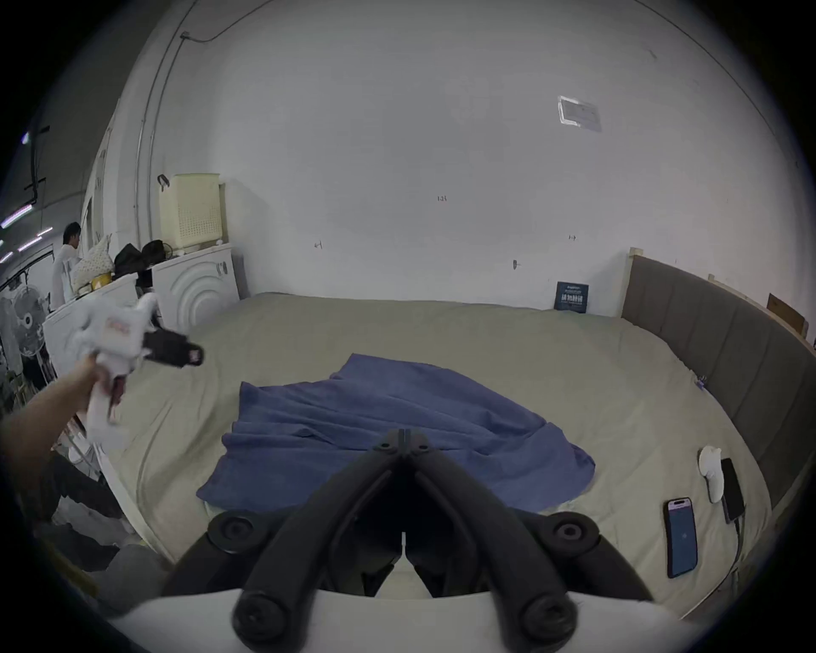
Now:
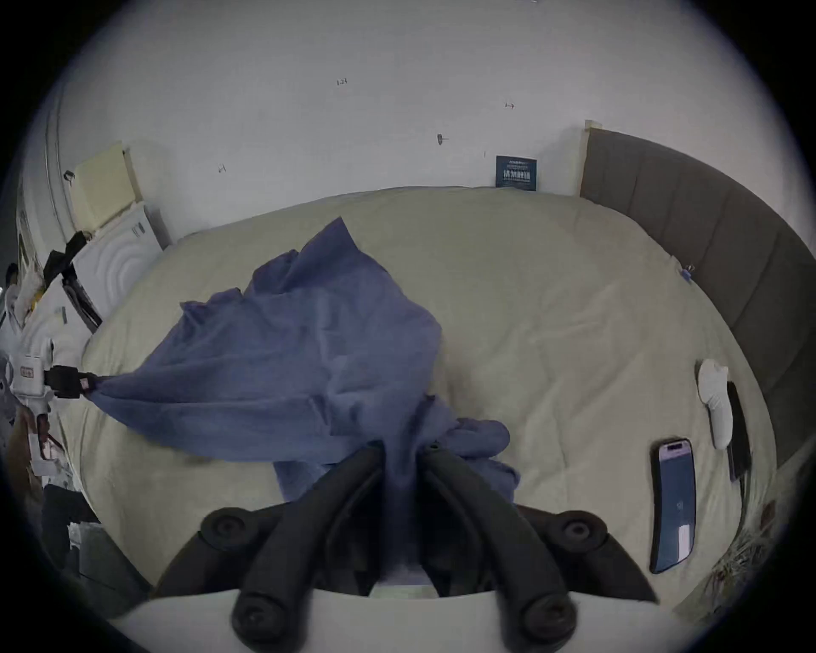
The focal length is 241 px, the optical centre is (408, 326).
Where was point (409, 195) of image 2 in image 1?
[488, 314]
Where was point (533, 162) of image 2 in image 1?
[586, 287]
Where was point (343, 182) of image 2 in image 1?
[429, 288]
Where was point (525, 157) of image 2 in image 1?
[580, 283]
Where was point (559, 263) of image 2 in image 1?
[608, 389]
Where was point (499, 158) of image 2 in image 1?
[559, 284]
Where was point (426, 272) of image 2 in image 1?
[523, 394]
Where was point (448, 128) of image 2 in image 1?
[522, 255]
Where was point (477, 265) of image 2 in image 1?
[556, 391]
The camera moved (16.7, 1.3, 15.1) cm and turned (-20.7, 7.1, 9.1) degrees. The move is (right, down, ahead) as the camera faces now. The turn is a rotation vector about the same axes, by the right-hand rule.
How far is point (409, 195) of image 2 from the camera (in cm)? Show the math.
In image 1: (488, 314)
Lens distortion: too large to triangulate
Depth ≈ 71.7 cm
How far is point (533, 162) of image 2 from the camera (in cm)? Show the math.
In image 1: (586, 287)
Lens distortion: too large to triangulate
Depth ≈ 74.7 cm
